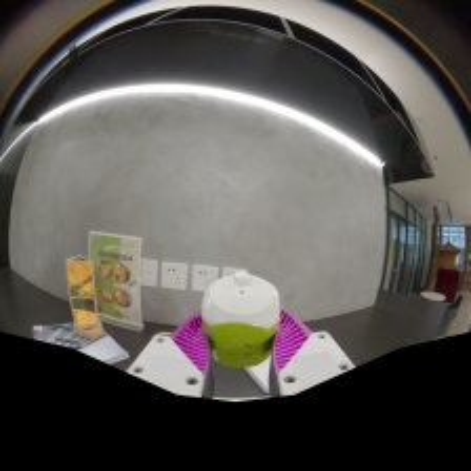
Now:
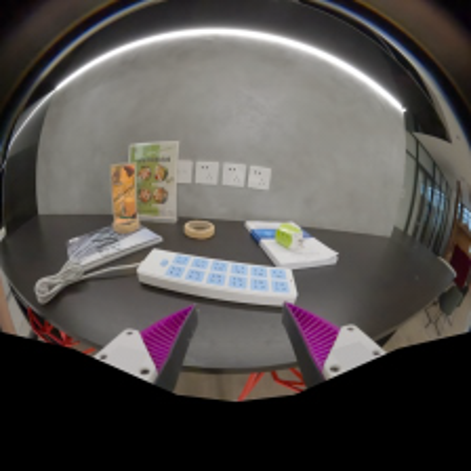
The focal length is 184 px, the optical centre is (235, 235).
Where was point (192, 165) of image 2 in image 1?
[157, 265]
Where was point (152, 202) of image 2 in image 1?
[114, 304]
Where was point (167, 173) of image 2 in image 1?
[129, 275]
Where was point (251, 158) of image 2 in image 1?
[224, 257]
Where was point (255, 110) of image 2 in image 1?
[229, 199]
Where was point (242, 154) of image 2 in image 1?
[214, 254]
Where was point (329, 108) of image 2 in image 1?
[308, 187]
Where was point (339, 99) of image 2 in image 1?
[319, 175]
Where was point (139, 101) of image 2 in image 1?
[103, 176]
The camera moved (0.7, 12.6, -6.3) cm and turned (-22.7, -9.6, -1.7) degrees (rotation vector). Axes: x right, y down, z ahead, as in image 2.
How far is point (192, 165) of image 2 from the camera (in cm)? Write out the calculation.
Match in image 1: (157, 265)
Lens distortion: too large to triangulate
Depth ≈ 64.5 cm
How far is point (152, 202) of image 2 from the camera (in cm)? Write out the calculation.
Match in image 1: (114, 304)
Lens distortion: too large to triangulate
Depth ≈ 64.2 cm
